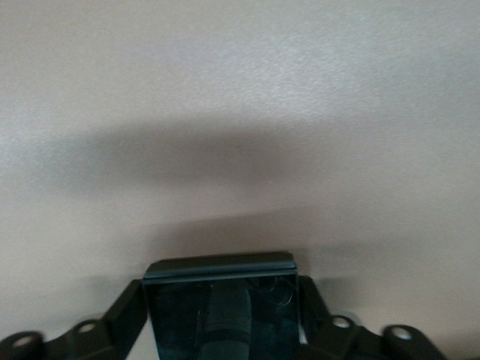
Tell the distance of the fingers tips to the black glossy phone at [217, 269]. 1.5 inches
